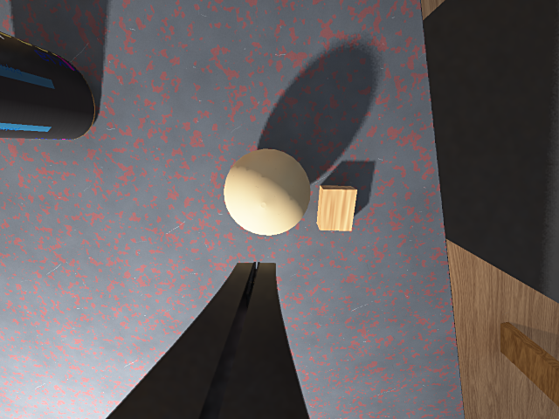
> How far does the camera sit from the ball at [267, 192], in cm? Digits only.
12.0
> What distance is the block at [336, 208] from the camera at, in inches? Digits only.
6.8
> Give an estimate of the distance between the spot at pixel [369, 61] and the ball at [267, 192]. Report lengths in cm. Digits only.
13.6
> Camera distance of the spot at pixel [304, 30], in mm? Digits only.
147
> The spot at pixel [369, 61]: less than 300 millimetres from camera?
Yes.
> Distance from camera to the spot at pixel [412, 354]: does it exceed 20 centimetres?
Yes.
